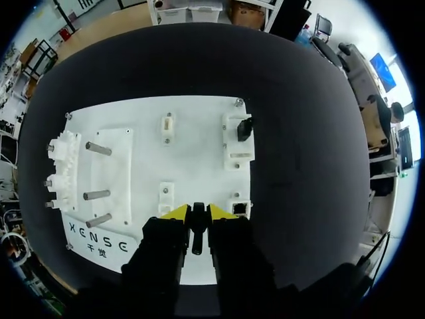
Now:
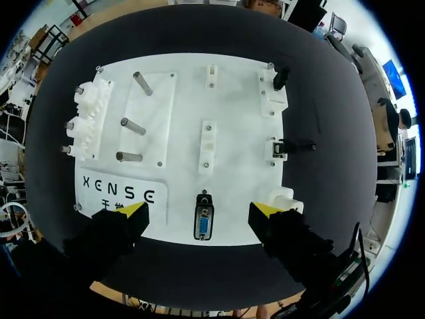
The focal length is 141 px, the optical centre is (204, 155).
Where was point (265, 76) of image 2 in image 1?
[228, 123]
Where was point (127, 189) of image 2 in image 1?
[104, 238]
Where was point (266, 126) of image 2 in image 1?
[230, 181]
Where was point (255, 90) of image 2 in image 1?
[218, 139]
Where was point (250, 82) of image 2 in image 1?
[213, 129]
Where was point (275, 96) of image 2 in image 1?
[239, 148]
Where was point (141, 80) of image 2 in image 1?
[95, 148]
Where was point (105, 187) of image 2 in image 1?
[87, 235]
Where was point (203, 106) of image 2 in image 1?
[160, 165]
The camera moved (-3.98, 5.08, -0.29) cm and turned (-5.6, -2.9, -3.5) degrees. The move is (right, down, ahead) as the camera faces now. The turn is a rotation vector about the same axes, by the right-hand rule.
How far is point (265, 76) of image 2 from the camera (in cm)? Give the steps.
Match in image 1: (228, 123)
Lens distortion: too large to triangulate
Depth by eye ≈ 14.0 cm
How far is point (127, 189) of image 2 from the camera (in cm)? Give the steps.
Match in image 1: (104, 238)
Lens distortion: too large to triangulate
Depth by eye ≈ 14.7 cm
